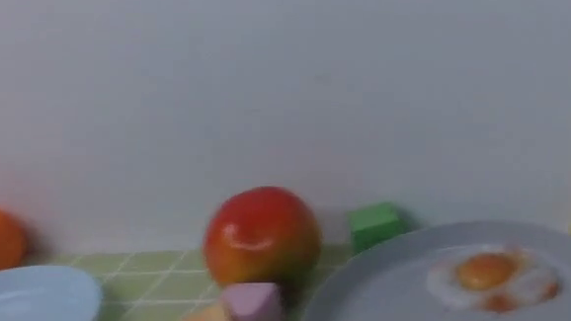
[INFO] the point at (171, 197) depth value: 724 millimeters
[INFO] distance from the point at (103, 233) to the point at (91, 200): 30 millimeters
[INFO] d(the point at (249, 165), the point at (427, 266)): 160 millimeters
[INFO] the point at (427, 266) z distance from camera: 607 millimeters
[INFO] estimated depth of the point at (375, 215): 629 millimeters
